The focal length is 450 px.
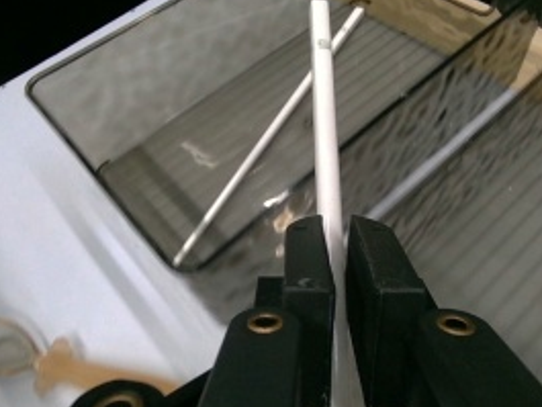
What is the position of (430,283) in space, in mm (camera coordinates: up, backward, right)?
(-42, -228, 84)

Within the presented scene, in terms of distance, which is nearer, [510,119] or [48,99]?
[510,119]

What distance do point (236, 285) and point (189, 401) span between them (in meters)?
0.134

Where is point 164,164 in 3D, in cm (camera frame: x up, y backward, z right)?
(2.5, -29.7, -7.0)

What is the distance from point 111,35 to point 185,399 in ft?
0.788

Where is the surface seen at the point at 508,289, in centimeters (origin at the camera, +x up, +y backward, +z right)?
(-4.4, -22.1, 12.2)

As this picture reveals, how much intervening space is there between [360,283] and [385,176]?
0.549ft

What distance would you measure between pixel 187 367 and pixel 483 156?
18.2 centimetres

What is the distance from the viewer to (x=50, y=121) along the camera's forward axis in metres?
0.224

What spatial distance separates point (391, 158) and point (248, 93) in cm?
13.3

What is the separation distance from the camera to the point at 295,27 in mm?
345

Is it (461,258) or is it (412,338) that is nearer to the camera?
(412,338)

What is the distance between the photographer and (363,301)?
81mm

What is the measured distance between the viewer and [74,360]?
22.3 centimetres

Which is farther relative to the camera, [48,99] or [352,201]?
[48,99]

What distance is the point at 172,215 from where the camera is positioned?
0.275 metres

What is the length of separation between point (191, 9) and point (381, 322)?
258mm

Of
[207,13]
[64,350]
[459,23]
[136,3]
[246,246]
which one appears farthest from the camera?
[136,3]

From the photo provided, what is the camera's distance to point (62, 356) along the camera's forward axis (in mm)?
223

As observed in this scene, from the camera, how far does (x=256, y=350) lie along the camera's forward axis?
0.062 metres

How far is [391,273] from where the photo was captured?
76mm

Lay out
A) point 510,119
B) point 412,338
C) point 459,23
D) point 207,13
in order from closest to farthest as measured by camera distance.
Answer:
point 412,338 < point 510,119 < point 207,13 < point 459,23

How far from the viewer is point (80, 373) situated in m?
0.217
